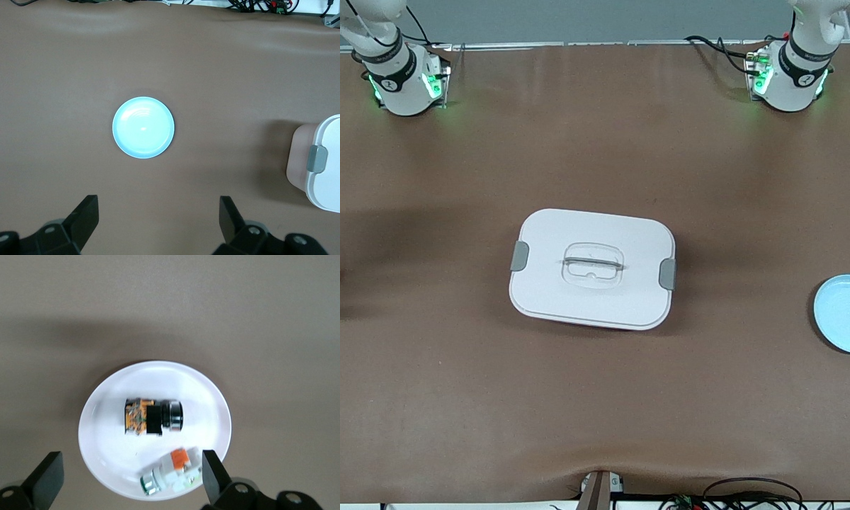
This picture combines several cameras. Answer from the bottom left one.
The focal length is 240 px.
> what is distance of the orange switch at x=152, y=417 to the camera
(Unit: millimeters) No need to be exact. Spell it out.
Two hundred sixty-eight millimetres.
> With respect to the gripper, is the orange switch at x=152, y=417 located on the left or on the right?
Right.
